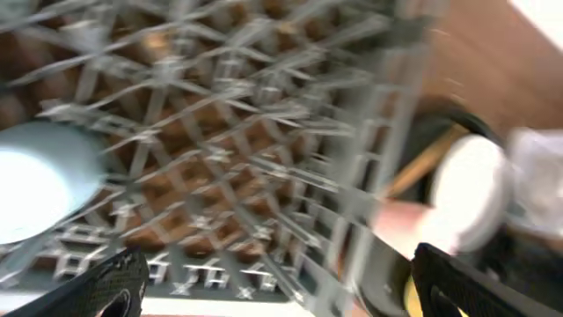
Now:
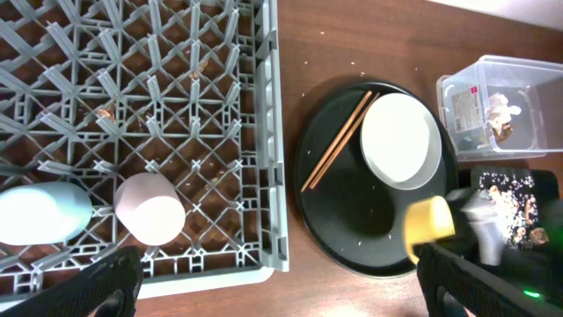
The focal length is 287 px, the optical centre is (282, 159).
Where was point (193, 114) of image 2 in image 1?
[273, 85]
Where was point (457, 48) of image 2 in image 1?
[548, 103]
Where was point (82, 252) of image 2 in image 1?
[70, 235]
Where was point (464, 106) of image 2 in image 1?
[544, 174]
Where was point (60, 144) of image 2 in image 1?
[75, 65]
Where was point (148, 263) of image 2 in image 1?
[155, 267]
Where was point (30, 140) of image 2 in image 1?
[27, 41]
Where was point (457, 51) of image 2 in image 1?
[546, 106]
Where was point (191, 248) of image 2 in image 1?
[213, 259]
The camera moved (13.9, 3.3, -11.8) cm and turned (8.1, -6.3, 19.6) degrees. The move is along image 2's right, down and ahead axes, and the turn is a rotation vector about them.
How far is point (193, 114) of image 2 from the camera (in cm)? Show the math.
Same point in image 1: (273, 85)
Lens distortion: small
With the camera's turn undone = (273, 85) rotated by (-8.1, 6.3, -19.6) degrees = (287, 128)
Parallax in x = 287 - 193 = 94 px
Pixels from centre = 287 - 282 = 5 px
Depth = (focal length * move right - pixels from centre * move ahead) / parallax = (287 * 13.9 - 5 * (-11.8)) / 94 = (3989.3 - (-59)) / 94 = 4048.3 / 94 = 43.1 cm
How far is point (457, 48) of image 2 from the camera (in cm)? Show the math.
Same point in image 1: (548, 103)
Lens distortion: small
With the camera's turn undone = (548, 103) rotated by (-8.1, 6.3, -19.6) degrees = (568, 43)
Parallax in x = 568 - 457 = 111 px
Pixels from centre = 568 - 282 = 286 px
Depth = (focal length * move right - pixels from centre * move ahead) / parallax = (287 * 13.9 - 286 * (-11.8)) / 111 = (3989.3 - (-3374.8)) / 111 = 7364.1 / 111 = 66.3 cm
